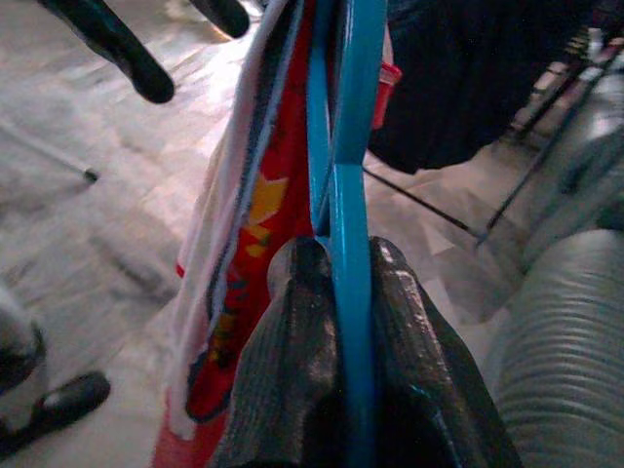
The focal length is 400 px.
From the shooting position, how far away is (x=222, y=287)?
15.3cm

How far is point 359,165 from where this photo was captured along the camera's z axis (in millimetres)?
79

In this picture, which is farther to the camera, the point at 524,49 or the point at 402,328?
the point at 524,49

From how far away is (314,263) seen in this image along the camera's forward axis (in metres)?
0.075

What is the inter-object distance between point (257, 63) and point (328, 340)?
0.080 meters

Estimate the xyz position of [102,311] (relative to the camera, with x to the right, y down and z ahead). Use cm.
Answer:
(-39.2, 15.4, 73.9)

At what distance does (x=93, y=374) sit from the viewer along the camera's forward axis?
0.657m

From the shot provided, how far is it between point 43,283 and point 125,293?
0.492ft

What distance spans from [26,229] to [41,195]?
93mm

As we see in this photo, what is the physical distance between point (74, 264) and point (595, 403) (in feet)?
2.817

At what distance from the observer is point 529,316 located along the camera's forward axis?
1.706 ft

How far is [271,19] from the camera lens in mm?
103

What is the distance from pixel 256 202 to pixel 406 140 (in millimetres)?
470

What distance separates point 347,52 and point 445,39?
493 millimetres

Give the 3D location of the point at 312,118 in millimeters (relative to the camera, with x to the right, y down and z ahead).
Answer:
(1, -30, 104)

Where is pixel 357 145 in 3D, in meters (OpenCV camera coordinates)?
(0.009, -0.016, 0.076)

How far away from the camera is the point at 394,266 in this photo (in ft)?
0.239

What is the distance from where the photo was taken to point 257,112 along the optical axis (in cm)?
11.4

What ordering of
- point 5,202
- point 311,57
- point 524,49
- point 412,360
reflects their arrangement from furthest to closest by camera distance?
1. point 5,202
2. point 524,49
3. point 311,57
4. point 412,360

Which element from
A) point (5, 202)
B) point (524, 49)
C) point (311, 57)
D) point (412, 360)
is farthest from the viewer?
point (5, 202)

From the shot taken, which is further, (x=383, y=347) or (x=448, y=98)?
(x=448, y=98)

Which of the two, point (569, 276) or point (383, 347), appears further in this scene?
point (569, 276)

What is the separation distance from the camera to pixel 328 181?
0.082 meters
